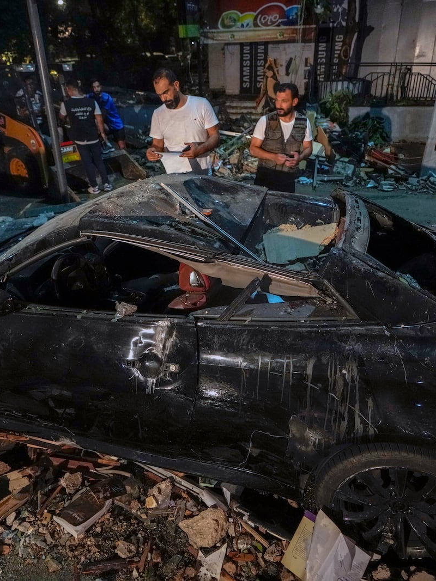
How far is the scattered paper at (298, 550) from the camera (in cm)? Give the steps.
Opposite edges: (308, 510), (296, 577)
Real size: about 33.1 cm
Size in pixels = sqrt((308 - 296)^2 + (577 - 510)^2) = 68 px
Focal length: about 460 px
Depth = focal length * real size / size in pixels = 460 * 33.1 / 68 = 223.9 cm
